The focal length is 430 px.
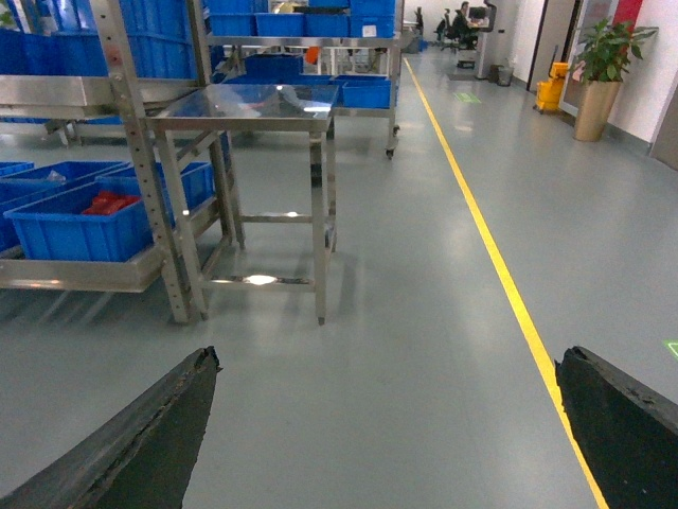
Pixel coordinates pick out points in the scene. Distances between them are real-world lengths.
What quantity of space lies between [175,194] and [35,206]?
460mm

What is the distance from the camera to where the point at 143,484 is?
0.070 metres

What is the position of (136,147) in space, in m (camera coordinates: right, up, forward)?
(-0.626, 0.345, 1.262)

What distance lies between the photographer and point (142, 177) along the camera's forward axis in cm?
131.0

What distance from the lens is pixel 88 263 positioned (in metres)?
1.343

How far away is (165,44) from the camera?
64.69 inches

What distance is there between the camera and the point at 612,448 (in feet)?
0.276

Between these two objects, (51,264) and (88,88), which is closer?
(88,88)

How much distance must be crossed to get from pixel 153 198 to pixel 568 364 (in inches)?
56.32

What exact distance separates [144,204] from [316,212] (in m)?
0.550

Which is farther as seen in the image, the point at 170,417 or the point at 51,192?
the point at 51,192

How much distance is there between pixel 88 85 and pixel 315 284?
36.04 inches

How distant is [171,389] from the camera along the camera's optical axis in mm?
81

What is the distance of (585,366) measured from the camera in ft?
0.305

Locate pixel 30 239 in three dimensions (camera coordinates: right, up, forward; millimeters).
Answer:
(-1003, 79, 1346)

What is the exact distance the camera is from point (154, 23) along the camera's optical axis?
157.0 cm

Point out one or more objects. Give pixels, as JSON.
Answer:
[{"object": "green floor marking", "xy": [467, 97]}]

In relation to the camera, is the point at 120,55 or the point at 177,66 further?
the point at 177,66
